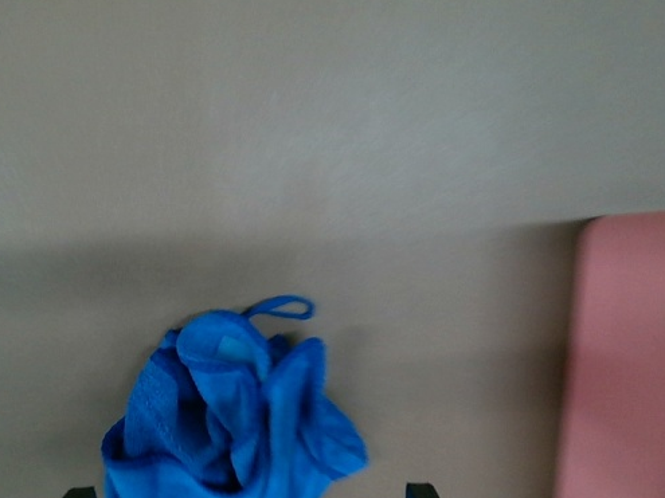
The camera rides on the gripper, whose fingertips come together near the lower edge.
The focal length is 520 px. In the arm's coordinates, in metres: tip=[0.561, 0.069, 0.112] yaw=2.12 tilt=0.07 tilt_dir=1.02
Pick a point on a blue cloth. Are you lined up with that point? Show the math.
Blue cloth: pixel (227, 443)
Going straight down, the gripper lands at: (256, 400)
Error right in the image ≈ -0.015 m
Error up in the image ≈ -0.023 m
Image right, in the arm's axes = (cos(yaw), sin(yaw)) = (cos(2.12), sin(2.12)) = (-0.522, 0.853)
Image up, in the arm's axes = (-sin(yaw), cos(yaw)) = (-0.853, -0.522)
Move = error right × image right + error up × image up = -0.015 × (-0.522, 0.853) + (-0.023) × (-0.853, -0.522) = (0.027, -0.001) m
New position = tip + move = (0.561, 0.069) + (0.027, -0.001) = (0.588, 0.068) m
Distance to move = √(0.027² + (-0.001)²) = 0.027 m
Lined up (within 0.02 m)? 0.027 ≥ 0.02, so no
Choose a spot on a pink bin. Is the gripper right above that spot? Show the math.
Pink bin: pixel (634, 485)
Going straight down, the gripper lands at: (256, 400)
Error right in the image ≈ 0.171 m
Error up in the image ≈ -0.037 m
Image right, in the arm's axes = (cos(yaw), sin(yaw)) = (cos(2.12), sin(2.12)) = (-0.522, 0.853)
Image up, in the arm's axes = (-sin(yaw), cos(yaw)) = (-0.853, -0.522)
Move = error right × image right + error up × image up = 0.171 × (-0.522, 0.853) + (-0.037) × (-0.853, -0.522) = (-0.058, 0.165) m
New position = tip + move = (0.561, 0.069) + (-0.058, 0.165) = (0.503, 0.234) m
Distance to move = √((-0.058)² + 0.165²) = 0.175 m
Lined up (within 0.02 m)? 0.175 ≥ 0.02, so no
